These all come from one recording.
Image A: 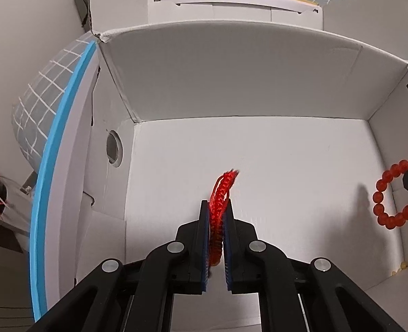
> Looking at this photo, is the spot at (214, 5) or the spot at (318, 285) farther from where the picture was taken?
the spot at (214, 5)
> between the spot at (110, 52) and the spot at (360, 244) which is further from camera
the spot at (360, 244)
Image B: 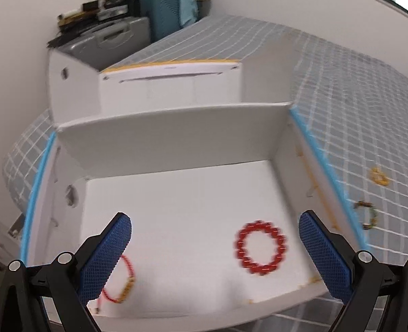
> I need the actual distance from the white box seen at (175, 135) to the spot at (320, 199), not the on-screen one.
about 8.1 inches
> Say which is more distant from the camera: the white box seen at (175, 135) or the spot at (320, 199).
the white box seen at (175, 135)
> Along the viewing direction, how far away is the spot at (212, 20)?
about 38.5 inches
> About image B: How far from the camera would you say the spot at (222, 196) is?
about 12.3 inches
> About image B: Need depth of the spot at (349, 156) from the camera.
about 14.9 inches
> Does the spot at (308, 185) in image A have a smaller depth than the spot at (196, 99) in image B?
yes
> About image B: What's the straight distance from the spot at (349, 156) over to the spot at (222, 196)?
about 12.0 inches
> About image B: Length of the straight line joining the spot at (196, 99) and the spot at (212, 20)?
about 33.3 inches
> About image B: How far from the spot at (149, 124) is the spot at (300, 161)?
about 8.0 inches
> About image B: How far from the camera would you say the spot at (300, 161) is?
about 10.2 inches
